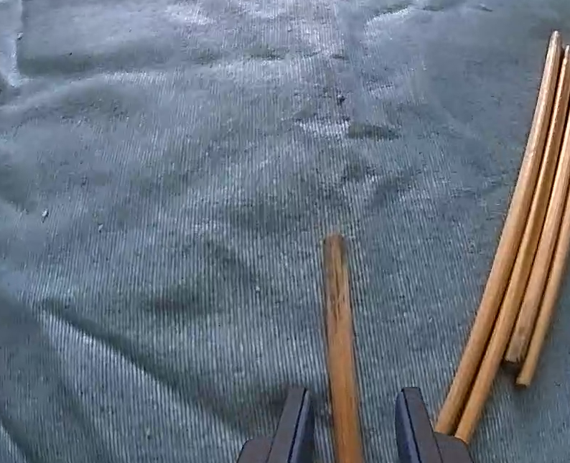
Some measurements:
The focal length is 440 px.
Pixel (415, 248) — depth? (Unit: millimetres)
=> Around 148 millimetres.
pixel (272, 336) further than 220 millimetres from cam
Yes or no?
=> No.
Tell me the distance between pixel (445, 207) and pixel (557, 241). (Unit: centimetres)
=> Around 4.7 centimetres.
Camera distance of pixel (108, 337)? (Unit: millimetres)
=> Around 132 millimetres.
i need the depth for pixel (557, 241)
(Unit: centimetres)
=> Around 14.6 centimetres.
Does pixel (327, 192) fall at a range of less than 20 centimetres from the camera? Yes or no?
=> Yes.
